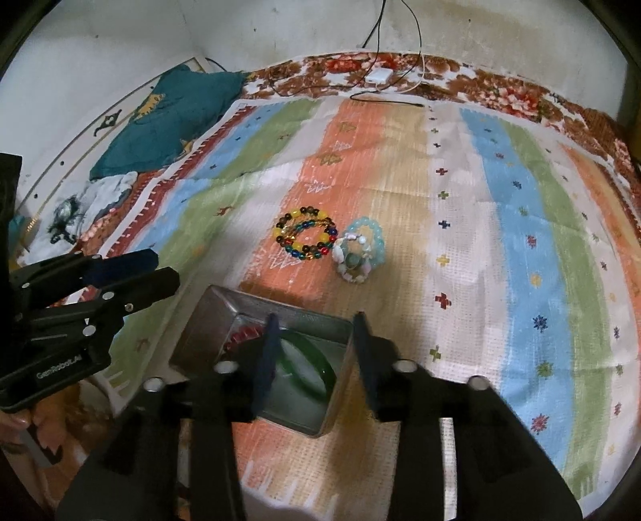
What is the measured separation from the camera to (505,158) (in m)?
0.354

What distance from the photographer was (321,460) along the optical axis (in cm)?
16.0

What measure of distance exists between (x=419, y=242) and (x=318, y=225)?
132mm

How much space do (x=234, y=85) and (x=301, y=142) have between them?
570 mm

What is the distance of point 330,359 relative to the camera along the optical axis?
0.719ft

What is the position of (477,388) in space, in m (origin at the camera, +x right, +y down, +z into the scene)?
(0.052, 0.041, 0.061)

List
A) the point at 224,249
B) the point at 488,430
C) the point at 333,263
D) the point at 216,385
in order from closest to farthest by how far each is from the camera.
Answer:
the point at 488,430
the point at 216,385
the point at 333,263
the point at 224,249

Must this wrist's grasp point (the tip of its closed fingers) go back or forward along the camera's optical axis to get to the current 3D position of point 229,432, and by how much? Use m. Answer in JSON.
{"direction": "back", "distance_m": 0.080}

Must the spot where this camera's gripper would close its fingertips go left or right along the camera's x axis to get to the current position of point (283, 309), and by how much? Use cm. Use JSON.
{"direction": "left", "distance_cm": 3.1}

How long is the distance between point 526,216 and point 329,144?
373mm

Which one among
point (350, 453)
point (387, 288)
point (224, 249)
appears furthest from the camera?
point (224, 249)

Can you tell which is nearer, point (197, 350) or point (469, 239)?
point (197, 350)

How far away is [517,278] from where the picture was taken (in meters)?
0.225

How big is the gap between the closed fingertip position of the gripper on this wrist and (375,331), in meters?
0.119

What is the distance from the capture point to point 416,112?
1.586 ft

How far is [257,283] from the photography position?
0.930 ft

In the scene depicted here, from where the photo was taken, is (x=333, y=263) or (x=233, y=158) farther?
(x=233, y=158)

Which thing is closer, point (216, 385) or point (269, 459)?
point (216, 385)

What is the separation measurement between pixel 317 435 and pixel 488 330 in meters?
0.191

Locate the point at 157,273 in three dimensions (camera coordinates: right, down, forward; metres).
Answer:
(-0.094, 0.007, 0.121)

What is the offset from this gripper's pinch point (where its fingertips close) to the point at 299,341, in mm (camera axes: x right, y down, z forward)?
(-20, 40, 103)

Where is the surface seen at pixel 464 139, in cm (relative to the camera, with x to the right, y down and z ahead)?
(29.9, -25.3, 39.6)

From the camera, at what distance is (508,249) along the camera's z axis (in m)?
0.247

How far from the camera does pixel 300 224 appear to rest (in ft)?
1.086

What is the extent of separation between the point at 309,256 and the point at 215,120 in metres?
0.653

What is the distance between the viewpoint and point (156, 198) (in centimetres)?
44.7

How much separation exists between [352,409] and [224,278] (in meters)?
0.212
